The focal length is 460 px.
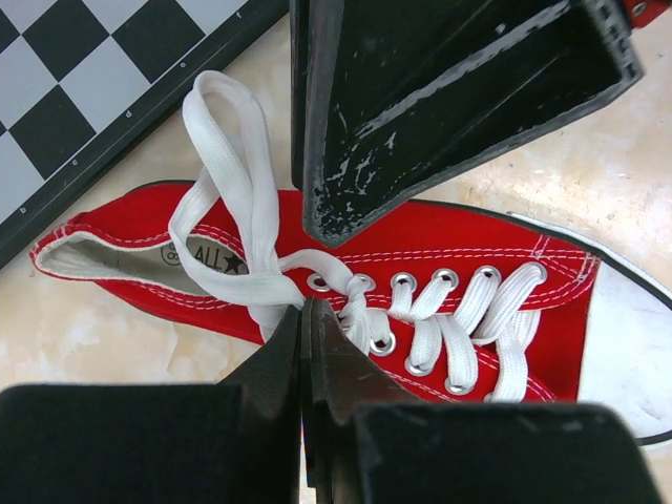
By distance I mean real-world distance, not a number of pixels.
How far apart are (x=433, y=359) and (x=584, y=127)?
13.7 cm

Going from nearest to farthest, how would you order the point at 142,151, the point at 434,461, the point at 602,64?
the point at 434,461 → the point at 602,64 → the point at 142,151

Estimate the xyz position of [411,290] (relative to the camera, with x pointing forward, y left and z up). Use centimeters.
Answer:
(16.5, -2.7, -1.4)

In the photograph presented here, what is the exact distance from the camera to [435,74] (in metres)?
0.093

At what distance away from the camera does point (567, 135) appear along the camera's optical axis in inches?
8.42

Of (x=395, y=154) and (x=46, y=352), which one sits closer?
(x=395, y=154)

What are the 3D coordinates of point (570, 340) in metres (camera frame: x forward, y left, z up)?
(0.166, -0.083, -0.032)

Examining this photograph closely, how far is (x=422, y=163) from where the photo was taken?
0.111 meters

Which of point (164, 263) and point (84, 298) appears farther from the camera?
point (84, 298)

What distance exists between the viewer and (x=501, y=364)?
0.158 metres

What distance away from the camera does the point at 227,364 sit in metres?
0.220

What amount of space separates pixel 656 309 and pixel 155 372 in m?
0.216

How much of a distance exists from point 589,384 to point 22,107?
0.919 ft

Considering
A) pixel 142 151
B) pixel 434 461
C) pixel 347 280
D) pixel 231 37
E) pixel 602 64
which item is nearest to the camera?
pixel 434 461

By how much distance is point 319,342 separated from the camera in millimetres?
102

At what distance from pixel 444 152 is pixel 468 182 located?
0.113 m

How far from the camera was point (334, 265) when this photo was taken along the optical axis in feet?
0.522

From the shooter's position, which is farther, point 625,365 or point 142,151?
point 142,151

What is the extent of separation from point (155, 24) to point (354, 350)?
7.87 inches

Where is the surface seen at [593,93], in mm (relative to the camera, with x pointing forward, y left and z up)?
(91, -50, 31)

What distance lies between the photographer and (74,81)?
8.56 inches

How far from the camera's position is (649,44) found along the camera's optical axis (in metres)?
0.214

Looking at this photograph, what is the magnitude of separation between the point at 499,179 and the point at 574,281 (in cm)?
6.5
